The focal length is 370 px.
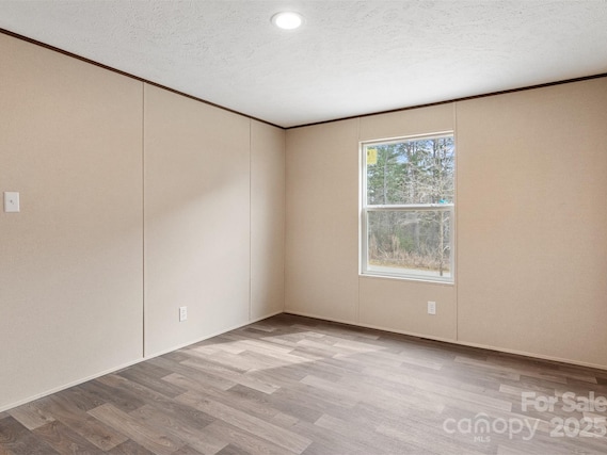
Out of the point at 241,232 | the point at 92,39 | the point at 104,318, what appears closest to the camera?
the point at 92,39

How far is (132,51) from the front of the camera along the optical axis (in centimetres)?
260

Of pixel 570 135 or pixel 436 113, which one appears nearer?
pixel 570 135

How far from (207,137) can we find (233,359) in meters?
2.15

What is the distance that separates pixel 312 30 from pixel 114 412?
271 cm

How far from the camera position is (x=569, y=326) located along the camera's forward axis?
3230mm

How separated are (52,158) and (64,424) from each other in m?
1.73

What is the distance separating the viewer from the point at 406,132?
3964mm

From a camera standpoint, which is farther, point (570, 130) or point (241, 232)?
point (241, 232)

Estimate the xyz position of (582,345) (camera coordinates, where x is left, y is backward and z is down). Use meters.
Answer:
(-2.31, -3.18, 0.98)

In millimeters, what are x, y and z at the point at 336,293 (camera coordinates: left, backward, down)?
(-390, -4470, 790)

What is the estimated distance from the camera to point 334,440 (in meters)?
2.08

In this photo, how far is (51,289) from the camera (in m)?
2.52

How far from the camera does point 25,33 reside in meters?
2.34

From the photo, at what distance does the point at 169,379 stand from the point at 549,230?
3374mm

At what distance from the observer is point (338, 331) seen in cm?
406

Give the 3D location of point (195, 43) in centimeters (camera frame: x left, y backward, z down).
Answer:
(73, -249, -124)

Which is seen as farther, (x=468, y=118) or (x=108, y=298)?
(x=468, y=118)

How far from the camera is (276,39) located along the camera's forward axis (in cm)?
246

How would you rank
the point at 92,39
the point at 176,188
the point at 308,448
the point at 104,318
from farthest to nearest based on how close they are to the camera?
the point at 176,188
the point at 104,318
the point at 92,39
the point at 308,448

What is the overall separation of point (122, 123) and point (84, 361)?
1.87 m

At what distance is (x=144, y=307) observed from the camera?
10.4 feet

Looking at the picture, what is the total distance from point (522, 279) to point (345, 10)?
2.74 metres
